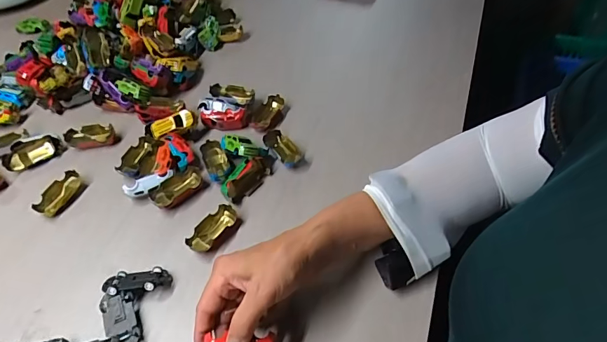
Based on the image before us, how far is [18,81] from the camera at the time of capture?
2.115ft

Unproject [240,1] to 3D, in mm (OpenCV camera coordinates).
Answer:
(-115, -312, 759)

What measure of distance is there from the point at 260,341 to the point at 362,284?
11.9 centimetres

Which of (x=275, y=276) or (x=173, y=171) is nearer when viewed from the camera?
(x=275, y=276)

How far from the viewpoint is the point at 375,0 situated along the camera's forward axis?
71.3 centimetres

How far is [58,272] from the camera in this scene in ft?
1.54

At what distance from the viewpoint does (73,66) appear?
25.72 inches

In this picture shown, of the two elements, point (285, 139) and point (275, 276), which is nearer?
point (275, 276)

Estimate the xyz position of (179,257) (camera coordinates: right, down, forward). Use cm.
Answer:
(-13.9, 9.6, 46.0)

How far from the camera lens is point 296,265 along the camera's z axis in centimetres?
35.9

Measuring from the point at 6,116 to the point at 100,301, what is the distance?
0.36 m

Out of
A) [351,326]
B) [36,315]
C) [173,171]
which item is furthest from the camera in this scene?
[173,171]

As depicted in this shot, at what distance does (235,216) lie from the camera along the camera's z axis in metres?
0.49

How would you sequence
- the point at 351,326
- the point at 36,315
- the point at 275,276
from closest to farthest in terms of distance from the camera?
the point at 275,276, the point at 351,326, the point at 36,315

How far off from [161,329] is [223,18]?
1.634 ft

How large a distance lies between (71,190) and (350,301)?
38.4 cm

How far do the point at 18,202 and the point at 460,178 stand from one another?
543 millimetres

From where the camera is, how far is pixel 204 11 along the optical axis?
2.268 feet

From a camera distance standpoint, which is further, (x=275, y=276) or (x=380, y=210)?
(x=380, y=210)

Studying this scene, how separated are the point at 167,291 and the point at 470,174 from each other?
33.9 cm

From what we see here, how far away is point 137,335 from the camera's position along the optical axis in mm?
402

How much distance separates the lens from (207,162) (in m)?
0.54

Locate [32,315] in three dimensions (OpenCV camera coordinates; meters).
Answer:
(-0.285, 0.152, 0.434)
